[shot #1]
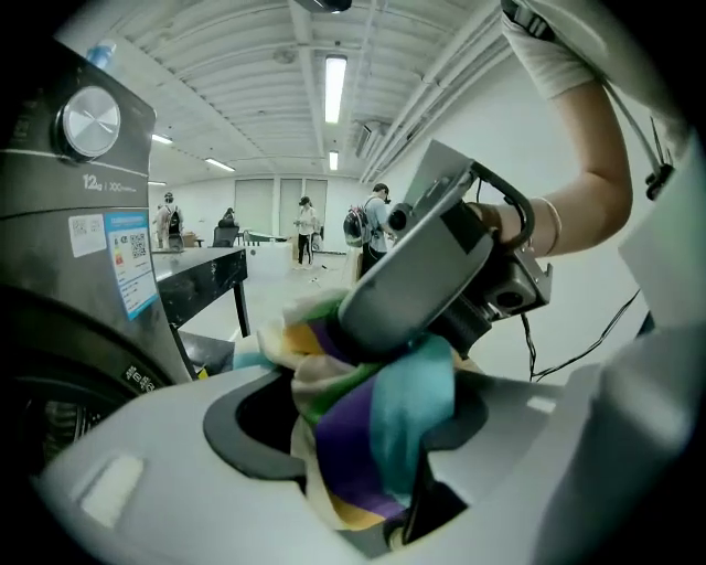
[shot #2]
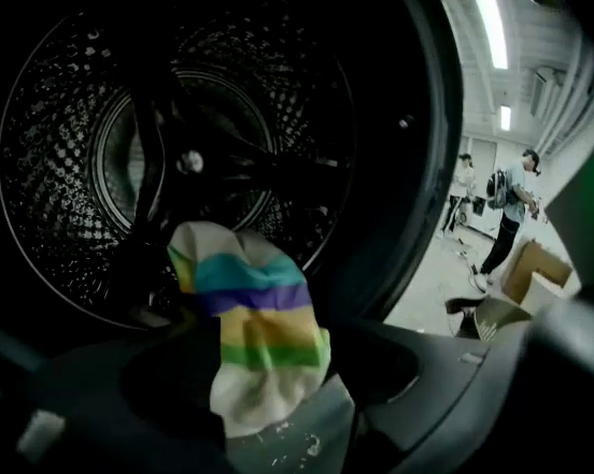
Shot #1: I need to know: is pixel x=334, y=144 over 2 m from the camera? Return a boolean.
true
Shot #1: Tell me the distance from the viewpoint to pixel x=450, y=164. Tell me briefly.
Close to 0.10 m.
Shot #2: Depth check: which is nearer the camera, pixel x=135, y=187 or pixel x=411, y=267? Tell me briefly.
That would be pixel x=411, y=267.
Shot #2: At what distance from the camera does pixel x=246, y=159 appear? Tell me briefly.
I'd say 0.44 m.
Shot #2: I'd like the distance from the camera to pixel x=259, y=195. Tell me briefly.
Approximately 0.52 m.
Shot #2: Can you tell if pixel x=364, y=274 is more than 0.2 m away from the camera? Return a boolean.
false
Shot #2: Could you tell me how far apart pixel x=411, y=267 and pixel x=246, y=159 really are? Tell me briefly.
Roughly 0.48 m.
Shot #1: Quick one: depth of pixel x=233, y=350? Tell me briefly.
Pixel x=233, y=350 sits about 0.73 m away.
